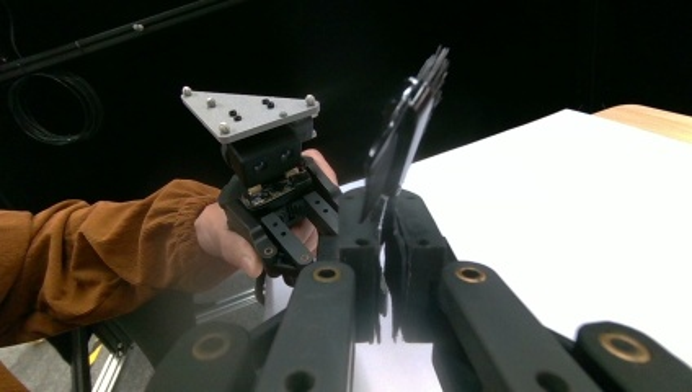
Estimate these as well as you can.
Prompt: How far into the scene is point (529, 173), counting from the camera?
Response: ~43.5 centimeters

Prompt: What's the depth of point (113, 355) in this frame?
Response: ~136.6 centimeters

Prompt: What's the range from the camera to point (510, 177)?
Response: ~44.3 centimeters

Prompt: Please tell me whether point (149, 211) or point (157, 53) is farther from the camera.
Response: point (157, 53)

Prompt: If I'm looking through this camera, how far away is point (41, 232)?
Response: ~34.5 centimeters

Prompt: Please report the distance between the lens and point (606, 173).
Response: ~39.5 centimeters

